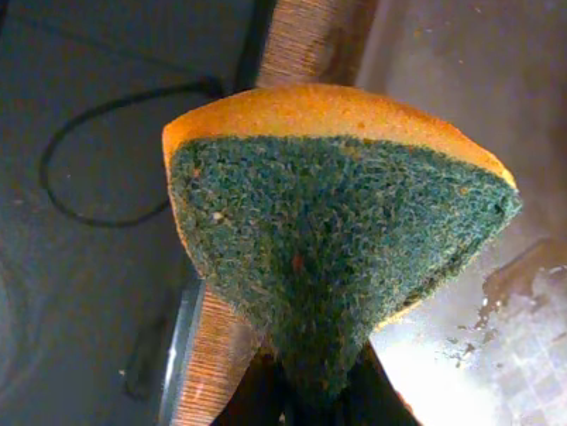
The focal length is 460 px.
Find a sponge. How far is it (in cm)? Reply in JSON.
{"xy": [342, 201], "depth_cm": 7.1}
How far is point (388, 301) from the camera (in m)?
0.08
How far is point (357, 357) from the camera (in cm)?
7.3
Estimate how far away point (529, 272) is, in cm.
18.8
